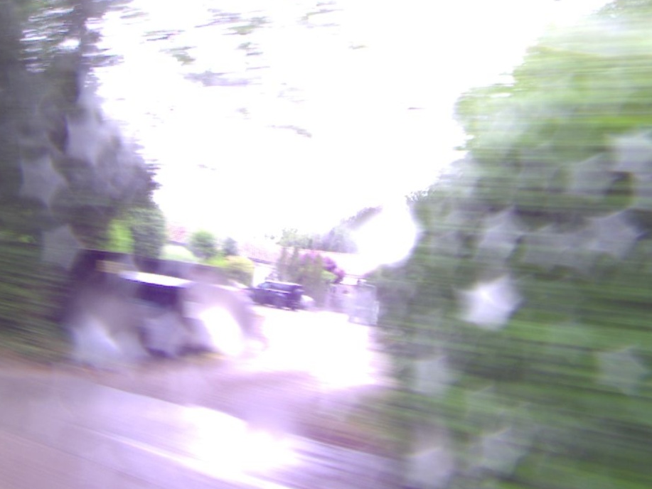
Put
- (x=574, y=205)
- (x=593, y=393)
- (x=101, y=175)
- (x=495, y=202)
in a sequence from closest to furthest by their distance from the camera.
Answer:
(x=593, y=393) → (x=574, y=205) → (x=495, y=202) → (x=101, y=175)

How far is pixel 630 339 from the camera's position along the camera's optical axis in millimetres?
3322

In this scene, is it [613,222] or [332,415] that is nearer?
[613,222]

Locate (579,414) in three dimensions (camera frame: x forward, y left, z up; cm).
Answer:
(340, -121, -79)

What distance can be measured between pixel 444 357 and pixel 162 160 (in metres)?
7.99

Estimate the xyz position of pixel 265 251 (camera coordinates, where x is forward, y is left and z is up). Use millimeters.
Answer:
(68453, 5950, -727)

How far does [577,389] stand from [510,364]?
48 centimetres

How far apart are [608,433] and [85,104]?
8299 millimetres

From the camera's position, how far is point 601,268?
3.53m

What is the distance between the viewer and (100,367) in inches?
409

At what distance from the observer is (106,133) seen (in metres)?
9.70

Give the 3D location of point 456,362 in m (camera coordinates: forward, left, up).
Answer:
(4.20, -0.77, -0.68)

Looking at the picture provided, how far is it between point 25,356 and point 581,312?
8.24 metres

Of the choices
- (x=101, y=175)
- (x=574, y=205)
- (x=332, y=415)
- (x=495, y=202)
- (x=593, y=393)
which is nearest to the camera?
(x=593, y=393)

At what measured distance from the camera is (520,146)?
4.21m

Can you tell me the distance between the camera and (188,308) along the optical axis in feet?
42.2

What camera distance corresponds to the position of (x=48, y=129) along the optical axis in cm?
908

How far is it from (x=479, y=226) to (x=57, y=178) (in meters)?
7.29

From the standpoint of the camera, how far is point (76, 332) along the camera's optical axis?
1168 cm

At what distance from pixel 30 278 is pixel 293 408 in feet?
13.7

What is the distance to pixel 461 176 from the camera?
14.4 ft

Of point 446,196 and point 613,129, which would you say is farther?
point 446,196

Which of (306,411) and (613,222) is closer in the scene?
(613,222)
